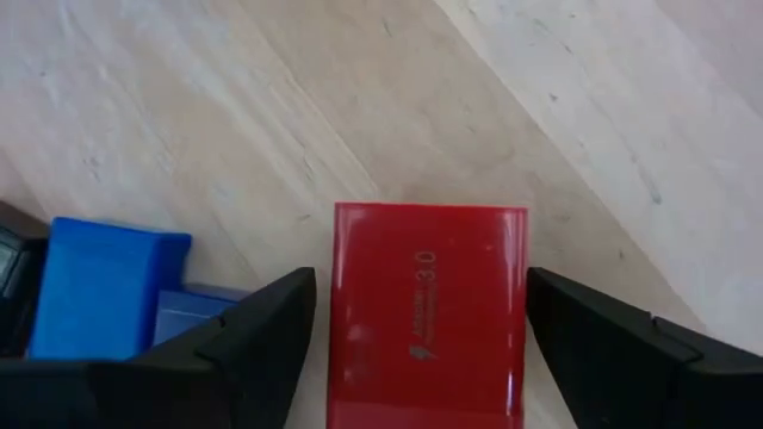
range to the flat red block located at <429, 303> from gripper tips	2.3 cm
